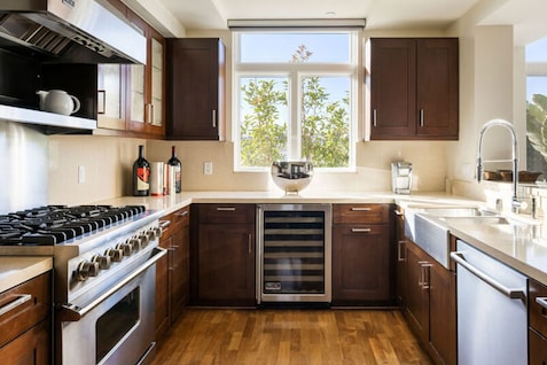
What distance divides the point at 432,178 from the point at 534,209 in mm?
1587

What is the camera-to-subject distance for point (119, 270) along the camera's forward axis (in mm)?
1895

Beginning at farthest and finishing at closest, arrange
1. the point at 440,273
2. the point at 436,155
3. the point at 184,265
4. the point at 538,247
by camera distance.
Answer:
the point at 436,155, the point at 184,265, the point at 440,273, the point at 538,247

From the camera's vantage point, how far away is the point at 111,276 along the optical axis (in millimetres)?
1813

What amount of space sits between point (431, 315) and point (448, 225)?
59 centimetres

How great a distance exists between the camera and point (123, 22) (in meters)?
2.02

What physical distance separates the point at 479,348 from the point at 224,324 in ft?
5.98

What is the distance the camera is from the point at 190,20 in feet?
11.6

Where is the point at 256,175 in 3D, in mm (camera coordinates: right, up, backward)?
(-158, 73, -3887)

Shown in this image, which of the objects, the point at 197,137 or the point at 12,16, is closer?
the point at 12,16

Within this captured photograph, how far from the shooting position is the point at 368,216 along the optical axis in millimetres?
3226

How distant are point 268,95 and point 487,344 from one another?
288cm

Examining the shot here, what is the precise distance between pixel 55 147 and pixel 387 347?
2.36 m

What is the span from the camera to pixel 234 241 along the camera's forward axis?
129 inches

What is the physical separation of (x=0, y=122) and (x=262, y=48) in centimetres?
246

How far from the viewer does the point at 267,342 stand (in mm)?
2731

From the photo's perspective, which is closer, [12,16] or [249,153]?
[12,16]

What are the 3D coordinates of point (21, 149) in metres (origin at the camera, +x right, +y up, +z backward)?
(-1.28, 0.17, -2.15)

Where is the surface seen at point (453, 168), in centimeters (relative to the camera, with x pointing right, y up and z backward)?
(162, 13, -364)

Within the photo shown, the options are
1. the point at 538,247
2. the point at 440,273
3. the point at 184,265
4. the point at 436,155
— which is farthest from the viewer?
the point at 436,155

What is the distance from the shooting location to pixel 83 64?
2.33 metres

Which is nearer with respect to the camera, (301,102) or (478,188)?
(478,188)

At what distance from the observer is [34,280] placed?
1.37m
